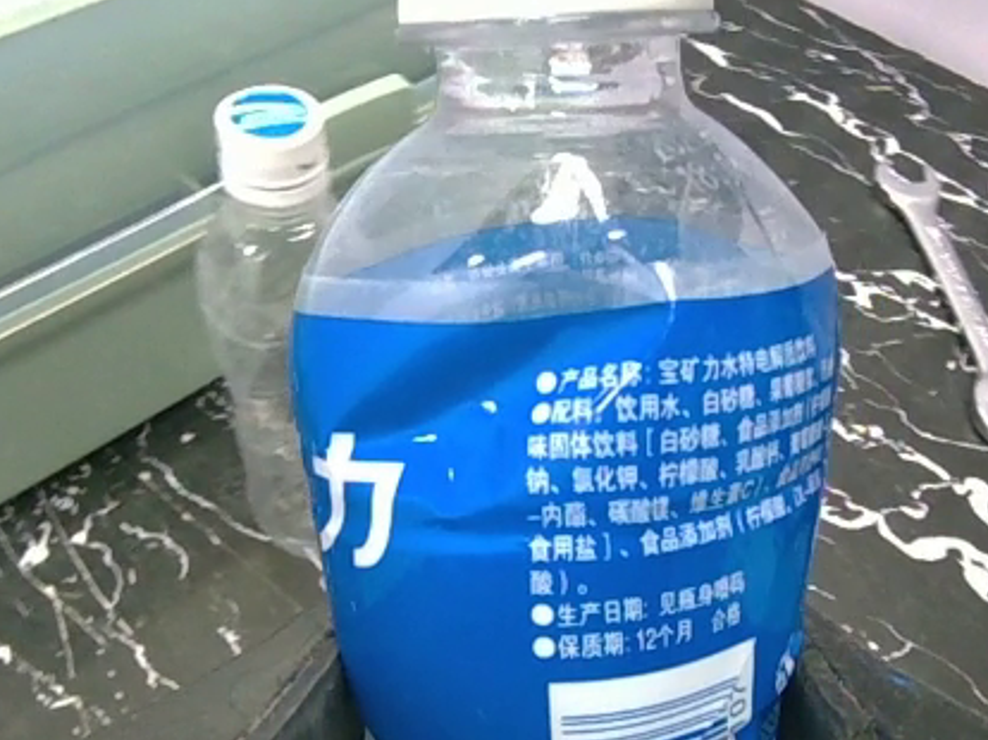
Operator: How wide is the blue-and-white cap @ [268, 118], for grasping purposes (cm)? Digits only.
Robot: 3.0
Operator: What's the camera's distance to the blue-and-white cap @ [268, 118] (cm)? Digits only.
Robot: 29.8
